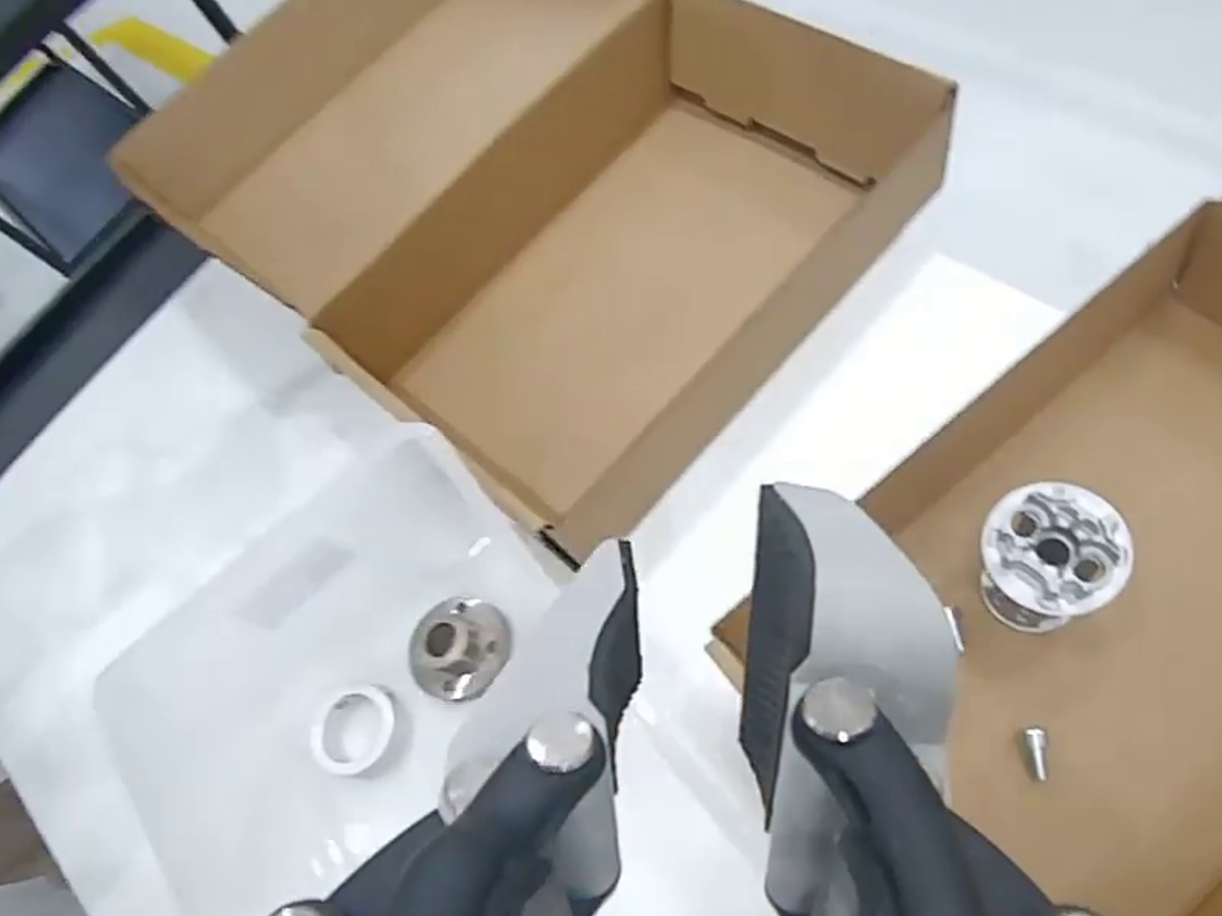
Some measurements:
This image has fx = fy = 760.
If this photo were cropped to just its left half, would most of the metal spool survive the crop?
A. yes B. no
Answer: B
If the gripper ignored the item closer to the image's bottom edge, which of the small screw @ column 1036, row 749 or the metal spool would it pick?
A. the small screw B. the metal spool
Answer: B
